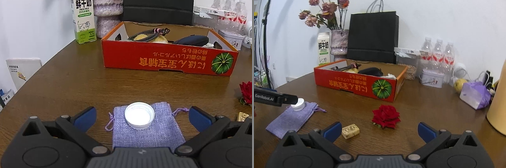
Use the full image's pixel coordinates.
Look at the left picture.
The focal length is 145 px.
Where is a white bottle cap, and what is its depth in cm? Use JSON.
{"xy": [140, 115], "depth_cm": 19.1}
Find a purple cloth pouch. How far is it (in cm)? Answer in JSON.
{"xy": [146, 134], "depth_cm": 18.5}
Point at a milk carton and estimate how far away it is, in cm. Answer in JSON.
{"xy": [83, 13], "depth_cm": 45.8}
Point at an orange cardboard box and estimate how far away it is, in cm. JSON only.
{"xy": [169, 62], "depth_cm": 32.3}
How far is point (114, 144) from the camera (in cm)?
16.9
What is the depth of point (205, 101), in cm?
25.0
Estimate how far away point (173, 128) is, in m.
0.193
